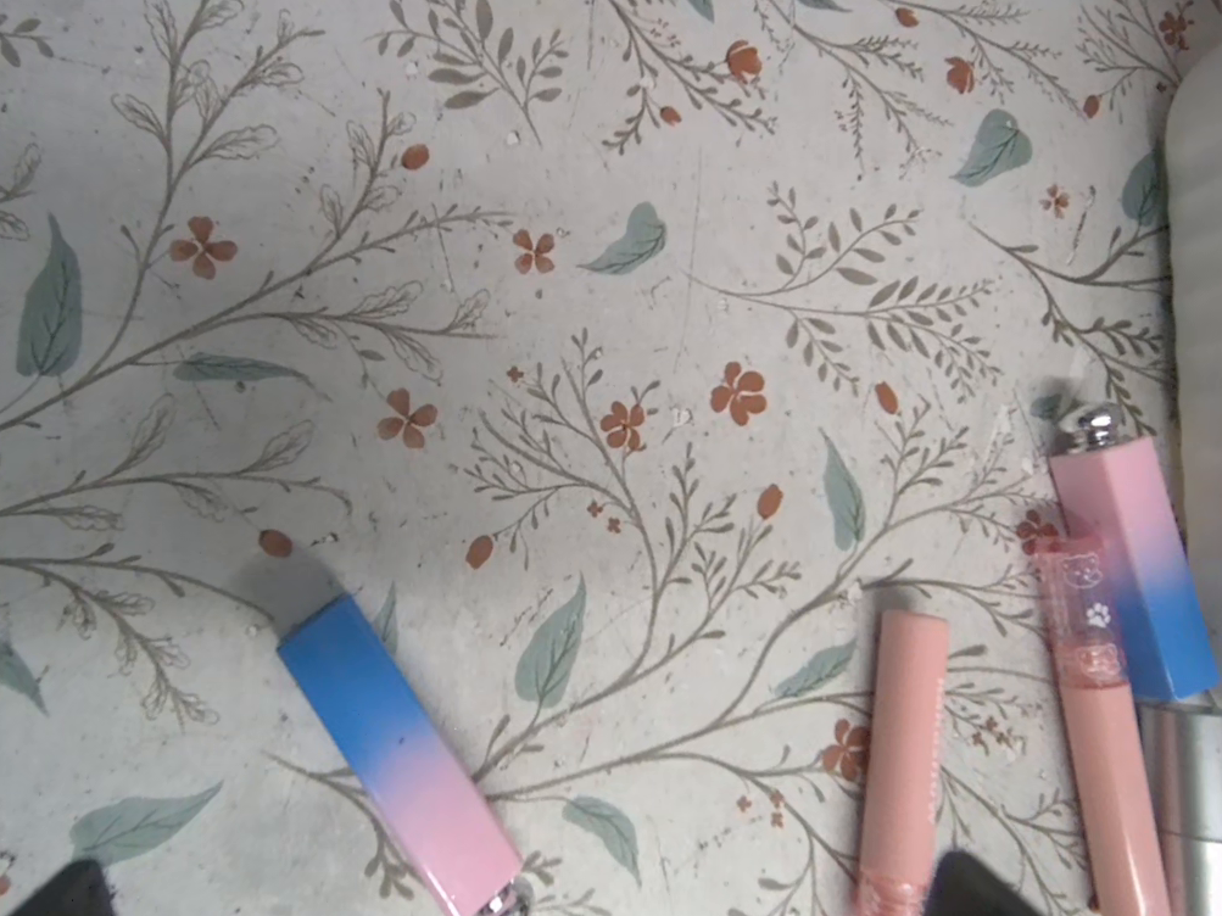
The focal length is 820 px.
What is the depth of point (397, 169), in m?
0.21
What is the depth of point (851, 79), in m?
0.25
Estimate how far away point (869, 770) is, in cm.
22.0
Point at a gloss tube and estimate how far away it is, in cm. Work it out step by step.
Pixel: (452, 842)
Opposite edges: (371, 799), (449, 749)
Size in pixels = √((449 − 371)² + (799 − 749)²) = 93 px
Actual size ≈ 1.9 cm
Distance from the camera = focal length × actual size / size in pixels = 820 × 1.9 / 93 = 16.8 cm
